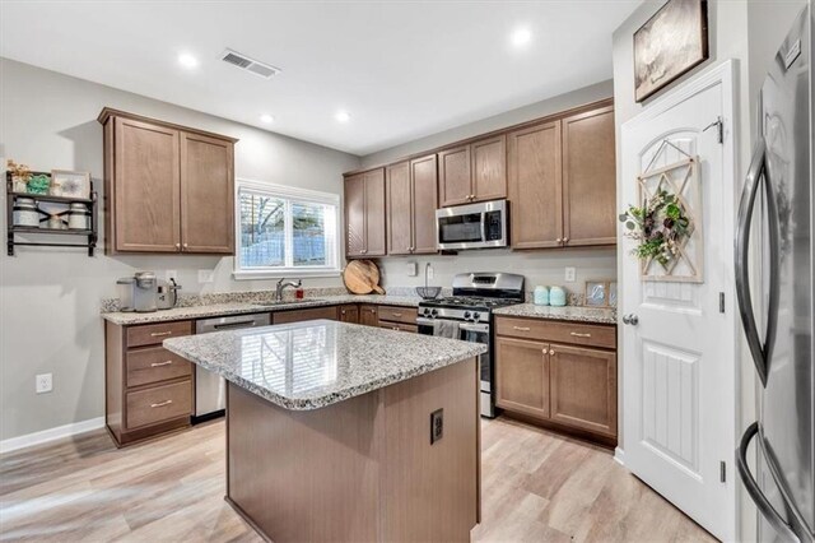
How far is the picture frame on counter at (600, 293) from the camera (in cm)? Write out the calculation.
Endpoints: (584, 293), (616, 293)
Real span ≈ 26.1 cm
Apparent span = 616 - 584 = 32 px
Focal length ≈ 390 px
Distance from the camera = focal length · real span / apparent span = 390 · 26.1 / 32 = 318.1 cm
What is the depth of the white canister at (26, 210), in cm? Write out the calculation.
Endpoints: (26, 197), (26, 227)
Real span ≈ 20.7 cm
Apparent span = 227 - 197 = 30 px
Distance from the camera = focal length · real span / apparent span = 390 · 20.7 / 30 = 269.1 cm
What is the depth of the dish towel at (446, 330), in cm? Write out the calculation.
Endpoints: (433, 327), (459, 330)
Real span ≈ 23.5 cm
Apparent span = √((459 - 433)² + (330 - 327)²) = 26 px
Distance from the camera = focal length · real span / apparent span = 390 · 23.5 / 26 = 352.5 cm
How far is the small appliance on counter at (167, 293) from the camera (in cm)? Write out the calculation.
Endpoints: (170, 277), (170, 309)
Real span ≈ 26.5 cm
Apparent span = 309 - 277 = 32 px
Distance from the camera = focal length · real span / apparent span = 390 · 26.5 / 32 = 323.0 cm
